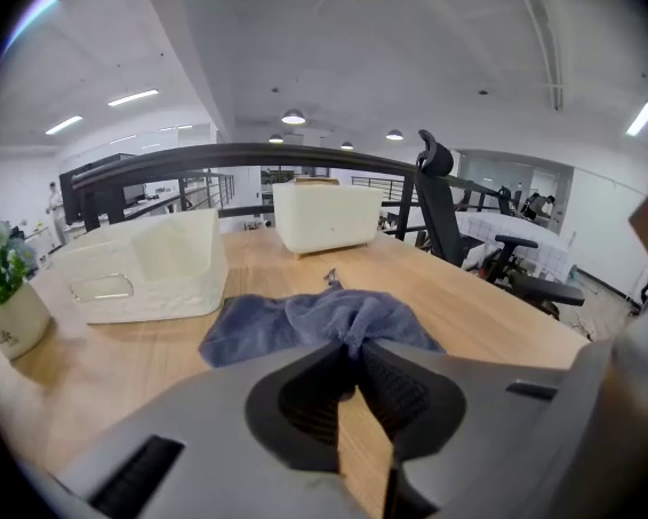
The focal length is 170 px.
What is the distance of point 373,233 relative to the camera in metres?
0.365

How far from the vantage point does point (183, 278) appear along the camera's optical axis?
0.162 metres

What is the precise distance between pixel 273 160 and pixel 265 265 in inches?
16.82

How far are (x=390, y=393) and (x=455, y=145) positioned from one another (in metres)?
5.705

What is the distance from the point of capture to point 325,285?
0.838ft

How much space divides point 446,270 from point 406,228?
793 mm

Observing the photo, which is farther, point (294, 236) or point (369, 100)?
point (369, 100)

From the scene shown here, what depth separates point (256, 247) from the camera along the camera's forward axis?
37.5cm

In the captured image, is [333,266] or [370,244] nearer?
[333,266]

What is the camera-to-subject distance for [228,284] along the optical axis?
9.87 inches

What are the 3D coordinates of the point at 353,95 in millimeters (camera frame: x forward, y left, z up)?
(2947, -584, 3728)

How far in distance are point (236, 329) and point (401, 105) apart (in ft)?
16.861

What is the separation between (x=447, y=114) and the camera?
8.863ft

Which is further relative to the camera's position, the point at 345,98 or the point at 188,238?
the point at 345,98

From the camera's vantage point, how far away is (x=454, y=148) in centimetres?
341.4

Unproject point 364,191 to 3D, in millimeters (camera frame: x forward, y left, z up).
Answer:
(311, -76, 131)

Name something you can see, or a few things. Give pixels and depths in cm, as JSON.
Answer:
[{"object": "cloth", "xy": [296, 321], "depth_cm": 16.1}]

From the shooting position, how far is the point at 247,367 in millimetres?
72
